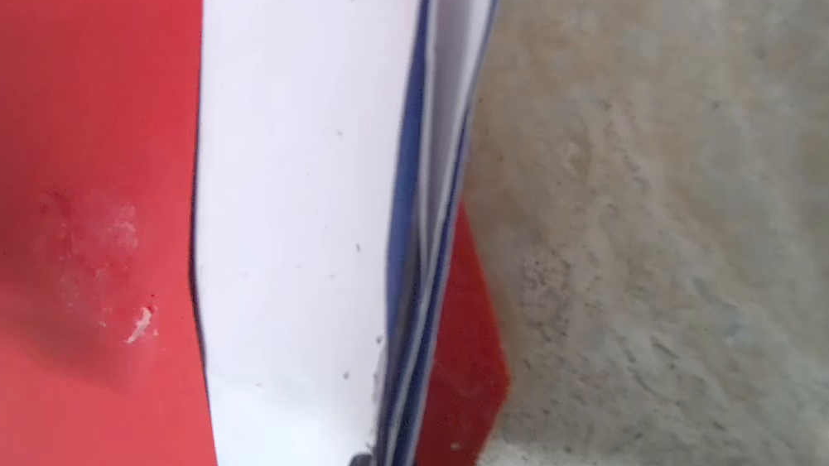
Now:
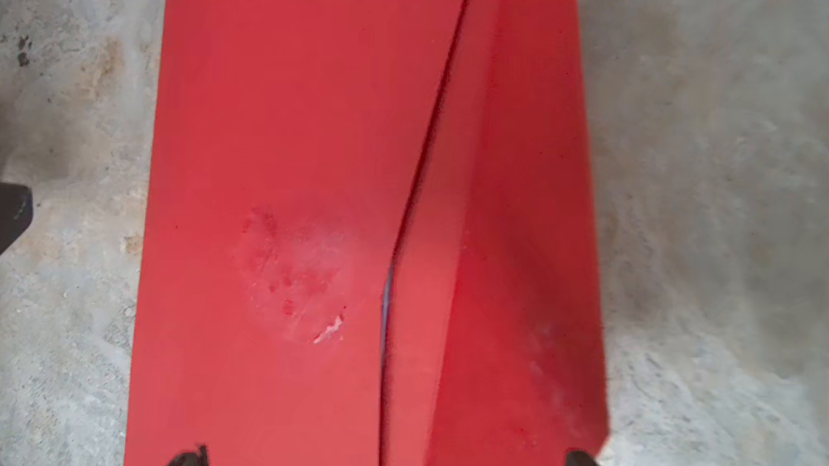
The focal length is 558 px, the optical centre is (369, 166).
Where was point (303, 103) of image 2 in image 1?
[149, 37]
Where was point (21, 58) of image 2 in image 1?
out of view
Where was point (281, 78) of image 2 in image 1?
[119, 7]
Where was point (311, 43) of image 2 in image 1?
out of view
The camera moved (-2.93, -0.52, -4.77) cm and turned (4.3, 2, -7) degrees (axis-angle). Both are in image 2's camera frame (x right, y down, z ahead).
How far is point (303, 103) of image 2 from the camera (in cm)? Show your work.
Match in image 1: (149, 37)
Lens distortion: small
Without the rotation = (149, 37) rotated by (-4.3, -2, 7) degrees = (145, 52)
Parallax in x = 145 − 303 = -158 px
Pixels from centre = 145 − 369 = -224 px
Depth = (focal length × move right − pixels from centre × move ahead) ÷ parallax = (558 × (-2.93) − (-224) × (-4.77)) ÷ (-158) = (-1634.94 − 1068.48) ÷ (-158) = -2703.42 ÷ (-158) = 17.1 cm
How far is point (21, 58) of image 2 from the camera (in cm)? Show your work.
Match in image 1: out of view, so can't triangulate
Depth ≈ 21.9 cm
